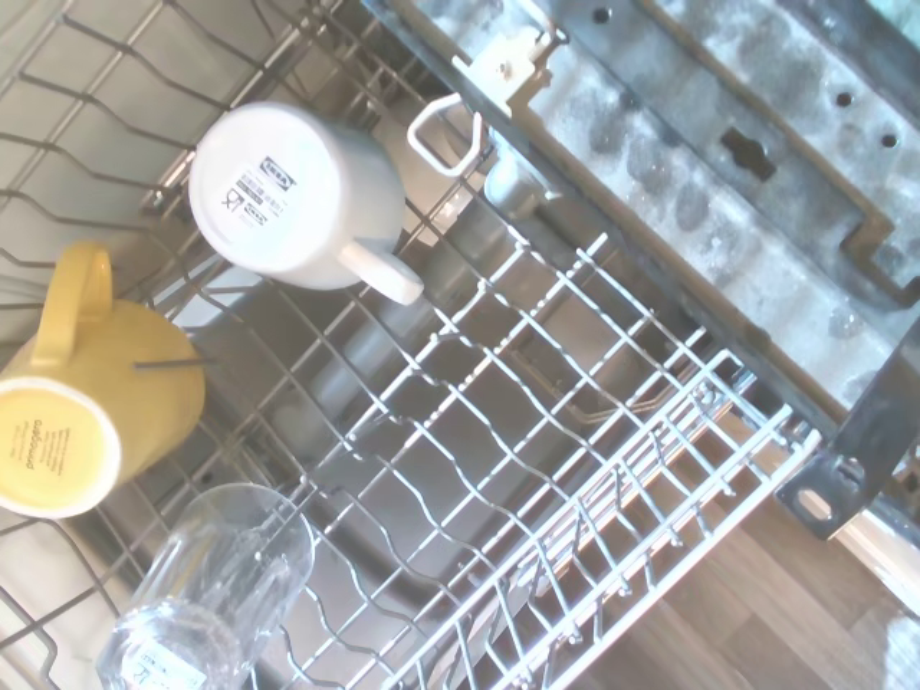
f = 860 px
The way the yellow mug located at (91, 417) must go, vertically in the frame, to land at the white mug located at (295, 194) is up.
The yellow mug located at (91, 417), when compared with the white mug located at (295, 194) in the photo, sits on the left.
